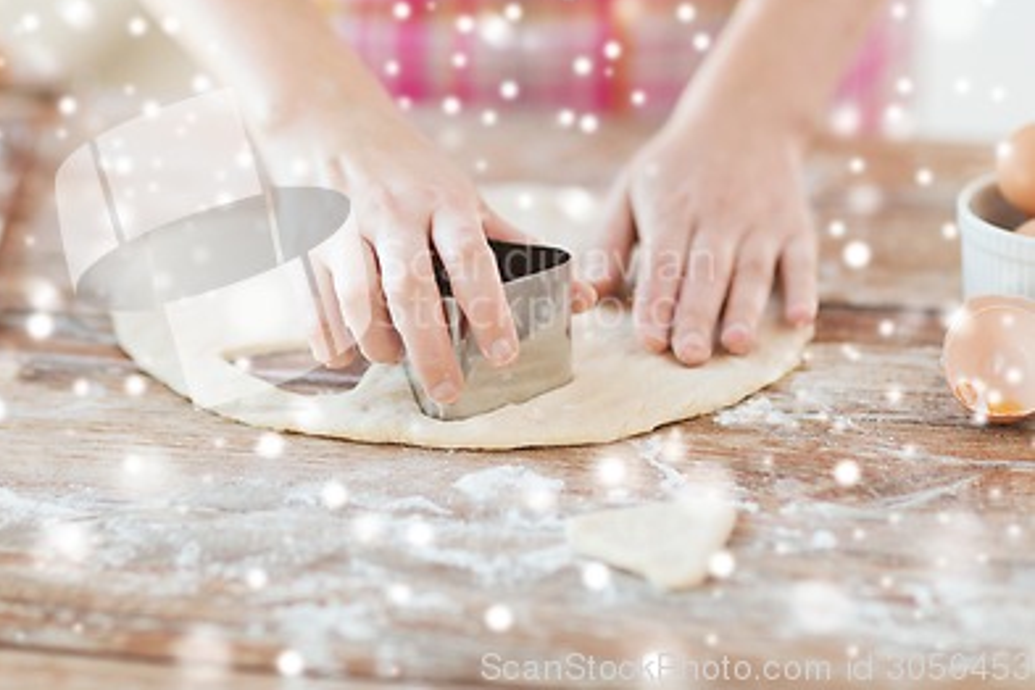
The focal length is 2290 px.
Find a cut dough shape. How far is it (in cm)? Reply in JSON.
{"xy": [388, 401], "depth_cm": 91.5}
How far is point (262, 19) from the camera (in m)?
1.047
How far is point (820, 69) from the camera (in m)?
1.078
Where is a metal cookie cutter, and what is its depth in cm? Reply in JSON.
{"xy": [533, 325], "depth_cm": 90.4}
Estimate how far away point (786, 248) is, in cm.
100.7
